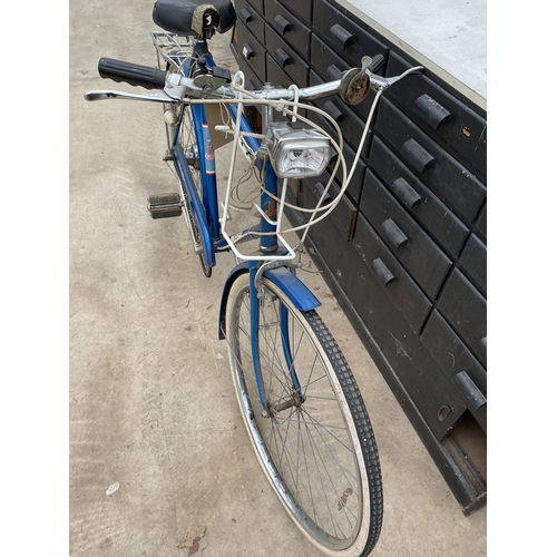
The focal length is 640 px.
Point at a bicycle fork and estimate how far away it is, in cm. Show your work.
Position in the image: (284, 343)
Opposite edges: (253, 262), (284, 409)
Span in pixels = sqrt((284 - 253)^2 + (409 - 262)^2) = 150 px
True span: about 31.2 cm
Depth = focal length * true span / span in pixels = 640 * 31.2 / 150 = 133.1 cm
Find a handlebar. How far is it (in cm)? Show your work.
Position in the image: (218, 87)
Opposite edges: (85, 94), (422, 70)
Span in pixels = sqrt((422 - 85)^2 + (94 - 70)^2) = 338 px
True span: about 56.6 cm
Depth = focal length * true span / span in pixels = 640 * 56.6 / 338 = 107.2 cm
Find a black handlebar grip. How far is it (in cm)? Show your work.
Position in the image: (132, 74)
Opposite edges: (99, 66), (164, 81)
Span in pixels = sqrt((164 - 99)^2 + (81 - 66)^2) = 67 px
True span: about 11.4 cm
Depth = focal length * true span / span in pixels = 640 * 11.4 / 67 = 108.9 cm
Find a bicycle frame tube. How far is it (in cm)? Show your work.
Position in the image: (207, 168)
Opposite edges: (198, 105), (216, 241)
Span in pixels = sqrt((216 - 198)^2 + (241 - 105)^2) = 137 px
True span: about 31.7 cm
Depth = focal length * true span / span in pixels = 640 * 31.7 / 137 = 148.1 cm
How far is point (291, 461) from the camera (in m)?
1.509
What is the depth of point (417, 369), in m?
1.496
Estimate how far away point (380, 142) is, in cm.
142.8
